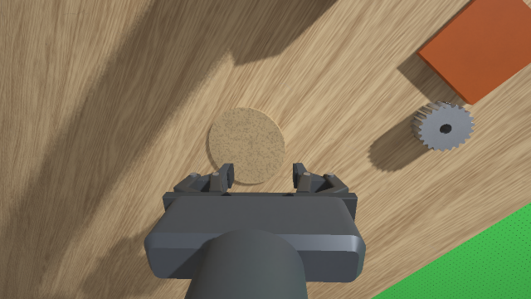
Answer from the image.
For the fingertips to be even with the gear, the arm must advance 2.1 cm.
Lining my fingers up with the tile takes a sideways move of 15.8 cm right.
Centering the claw on the gear means moving it 13.5 cm right and 3.8 cm up.
The distance from the fingertips to the coaster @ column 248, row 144 is 7.4 cm.
The axial distance from the jaws to the tile is 2.9 cm.
